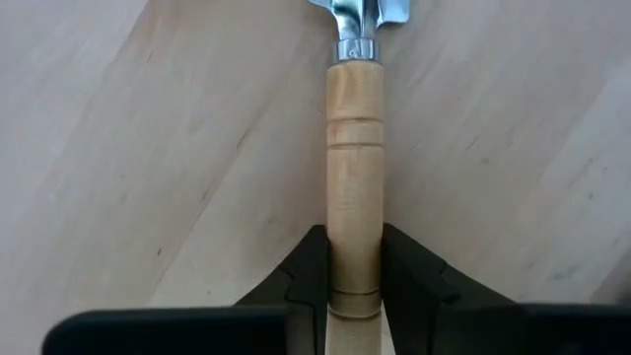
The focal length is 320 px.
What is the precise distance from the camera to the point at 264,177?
0.095 m

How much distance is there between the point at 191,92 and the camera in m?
0.089

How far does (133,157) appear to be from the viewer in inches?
3.60

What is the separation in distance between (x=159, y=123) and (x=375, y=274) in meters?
0.074

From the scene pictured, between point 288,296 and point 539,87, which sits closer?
point 288,296

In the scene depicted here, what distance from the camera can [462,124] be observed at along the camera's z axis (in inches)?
3.80

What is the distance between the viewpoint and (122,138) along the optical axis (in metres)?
0.090

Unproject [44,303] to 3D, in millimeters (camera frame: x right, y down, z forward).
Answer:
(-84, 38, 98)

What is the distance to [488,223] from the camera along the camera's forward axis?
104 millimetres

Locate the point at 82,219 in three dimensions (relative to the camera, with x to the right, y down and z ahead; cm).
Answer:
(-7.0, 1.1, 9.4)

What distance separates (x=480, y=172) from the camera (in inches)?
3.94

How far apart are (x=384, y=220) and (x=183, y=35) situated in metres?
0.079

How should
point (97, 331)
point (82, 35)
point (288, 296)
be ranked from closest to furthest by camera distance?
point (97, 331) → point (288, 296) → point (82, 35)

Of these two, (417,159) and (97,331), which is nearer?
(97,331)

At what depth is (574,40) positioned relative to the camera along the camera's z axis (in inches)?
3.71

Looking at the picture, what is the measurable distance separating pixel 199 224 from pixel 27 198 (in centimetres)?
4.9

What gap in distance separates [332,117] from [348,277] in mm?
44

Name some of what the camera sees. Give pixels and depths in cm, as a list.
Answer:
- wooden-handled silver trowel [356,177]: 8.6 cm
